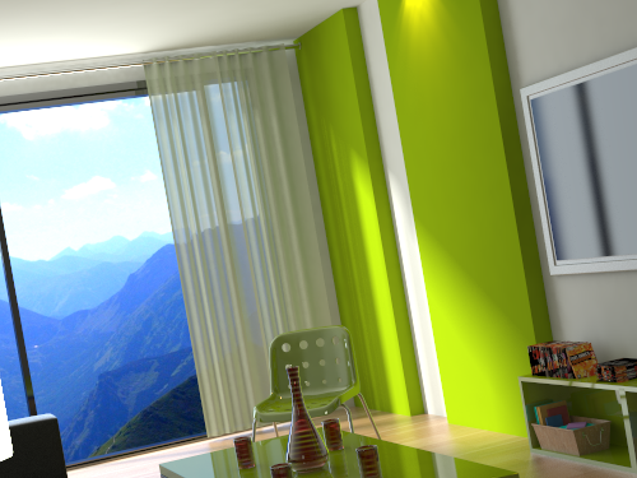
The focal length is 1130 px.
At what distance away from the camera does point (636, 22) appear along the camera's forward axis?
16.0 feet

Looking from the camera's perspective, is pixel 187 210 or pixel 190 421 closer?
pixel 187 210

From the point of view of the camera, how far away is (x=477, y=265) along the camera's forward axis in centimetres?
618

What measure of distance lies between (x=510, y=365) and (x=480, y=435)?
1.59ft

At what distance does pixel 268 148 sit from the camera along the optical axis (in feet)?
25.6

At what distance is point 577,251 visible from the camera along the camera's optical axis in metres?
5.43

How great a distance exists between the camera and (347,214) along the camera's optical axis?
25.2 feet

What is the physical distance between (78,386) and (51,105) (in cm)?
664

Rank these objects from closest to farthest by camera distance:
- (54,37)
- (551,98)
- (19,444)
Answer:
(19,444) → (551,98) → (54,37)

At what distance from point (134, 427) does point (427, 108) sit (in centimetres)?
822

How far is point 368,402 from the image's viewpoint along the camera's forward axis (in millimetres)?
7825

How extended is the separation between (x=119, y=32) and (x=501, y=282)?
8.91 feet

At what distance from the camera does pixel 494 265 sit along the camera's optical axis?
601cm

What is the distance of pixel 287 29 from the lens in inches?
300

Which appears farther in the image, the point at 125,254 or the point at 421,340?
the point at 125,254

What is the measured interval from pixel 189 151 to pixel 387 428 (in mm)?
2301

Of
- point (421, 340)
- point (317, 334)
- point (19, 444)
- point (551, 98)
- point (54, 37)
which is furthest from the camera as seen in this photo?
point (421, 340)

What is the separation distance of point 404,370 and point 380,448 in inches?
109

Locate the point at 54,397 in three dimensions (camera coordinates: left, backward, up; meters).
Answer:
(3.16, -13.32, -1.89)

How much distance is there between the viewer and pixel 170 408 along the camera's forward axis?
535 inches

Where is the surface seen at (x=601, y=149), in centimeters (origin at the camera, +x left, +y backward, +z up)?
(-126, -515, 40)

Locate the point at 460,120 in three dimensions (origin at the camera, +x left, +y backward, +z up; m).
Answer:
(-0.75, -6.11, 0.63)

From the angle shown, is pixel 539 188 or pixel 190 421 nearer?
pixel 539 188
